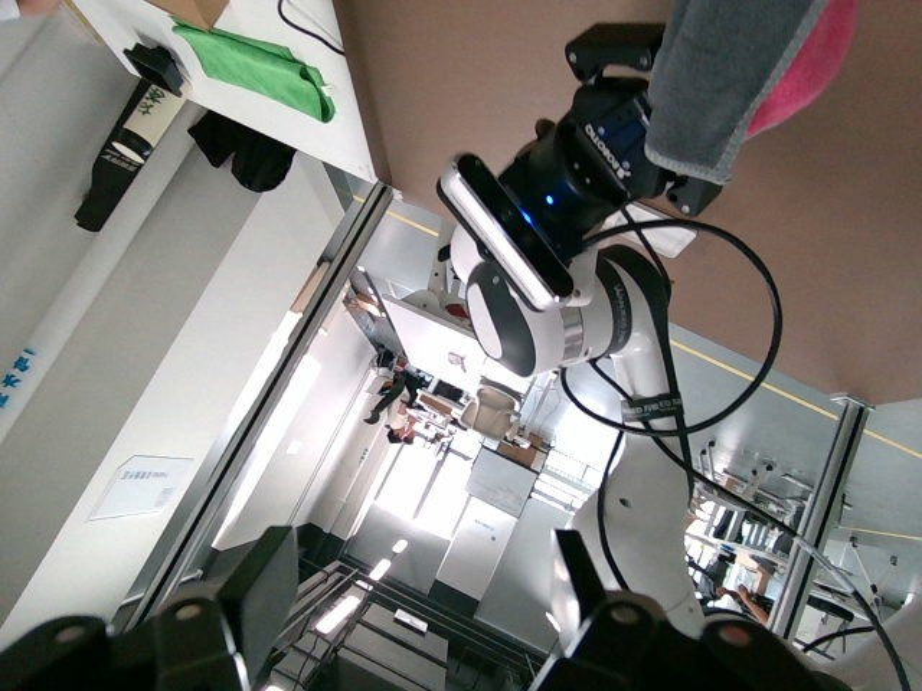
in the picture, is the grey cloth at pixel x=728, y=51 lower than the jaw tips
no
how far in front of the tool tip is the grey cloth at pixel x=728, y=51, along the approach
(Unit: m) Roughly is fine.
0.13 m
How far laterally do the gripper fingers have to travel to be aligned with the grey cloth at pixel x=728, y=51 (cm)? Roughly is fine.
14 cm to the right
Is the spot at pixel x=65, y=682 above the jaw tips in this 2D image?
no
